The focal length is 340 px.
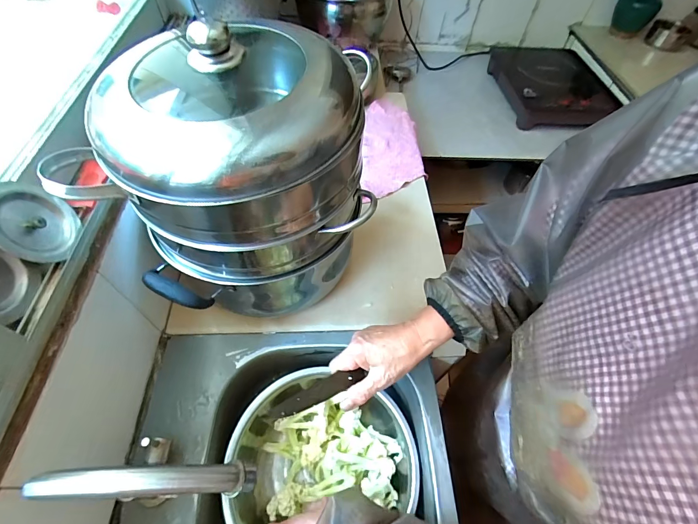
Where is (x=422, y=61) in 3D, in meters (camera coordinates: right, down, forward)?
(0.241, -0.655, 1.101)

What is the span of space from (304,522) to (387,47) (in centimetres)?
125.2

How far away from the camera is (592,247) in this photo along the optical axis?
0.951 feet

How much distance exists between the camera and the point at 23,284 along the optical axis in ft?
1.076

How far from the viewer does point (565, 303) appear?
289mm

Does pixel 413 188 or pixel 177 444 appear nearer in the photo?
pixel 177 444

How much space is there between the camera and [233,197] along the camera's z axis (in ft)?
1.003

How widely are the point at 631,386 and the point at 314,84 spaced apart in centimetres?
35.6

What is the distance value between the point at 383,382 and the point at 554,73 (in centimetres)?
113.7

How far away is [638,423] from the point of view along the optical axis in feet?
0.673

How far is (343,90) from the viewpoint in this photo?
0.356 meters

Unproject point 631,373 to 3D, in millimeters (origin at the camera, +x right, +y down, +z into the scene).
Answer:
(188, 74, 228)

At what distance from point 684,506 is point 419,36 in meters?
1.301

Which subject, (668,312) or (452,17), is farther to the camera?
(452,17)

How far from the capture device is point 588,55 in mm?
1095

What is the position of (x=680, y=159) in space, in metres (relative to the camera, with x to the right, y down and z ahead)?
(0.213, -0.066, 0.217)

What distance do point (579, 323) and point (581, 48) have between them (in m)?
1.266

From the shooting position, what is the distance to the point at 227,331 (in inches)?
21.07

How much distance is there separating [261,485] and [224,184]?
490 millimetres

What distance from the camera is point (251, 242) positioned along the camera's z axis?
14.21 inches

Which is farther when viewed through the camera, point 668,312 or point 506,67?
point 506,67

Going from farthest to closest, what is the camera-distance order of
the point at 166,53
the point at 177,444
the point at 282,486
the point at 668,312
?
the point at 282,486 → the point at 177,444 → the point at 166,53 → the point at 668,312

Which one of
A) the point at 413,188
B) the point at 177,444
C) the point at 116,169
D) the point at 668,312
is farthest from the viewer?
the point at 413,188
